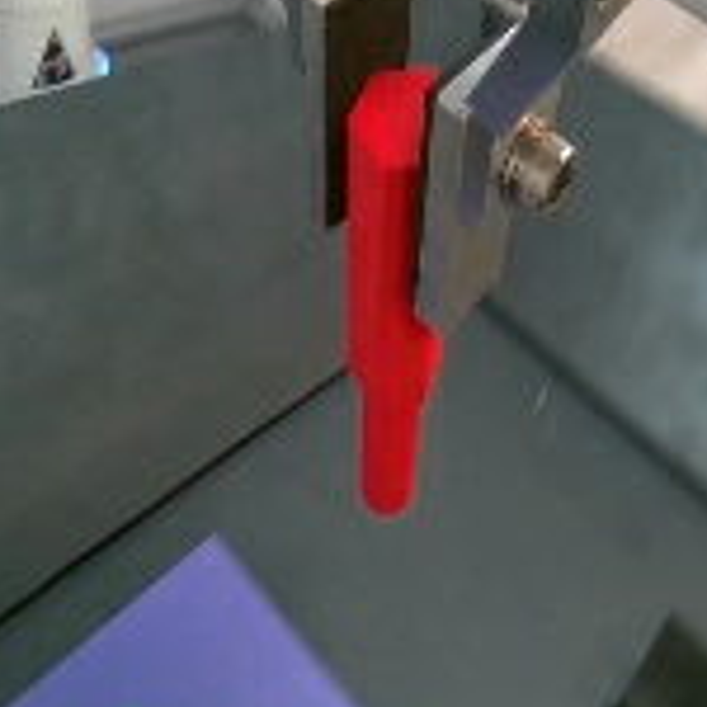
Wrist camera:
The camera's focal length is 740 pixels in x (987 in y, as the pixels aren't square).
Report the depth value at the spot at x=577, y=195.
A) 17.6 inches B) 7.8 inches C) 11.7 inches D) 26.5 inches
D)
Report the depth value at the spot at x=275, y=96.
A) 22.2 inches B) 10.9 inches C) 5.4 inches
A)
Report the depth value at the spot at x=181, y=643.
A) 44.7 inches B) 25.5 inches C) 14.6 inches D) 8.3 inches
C)
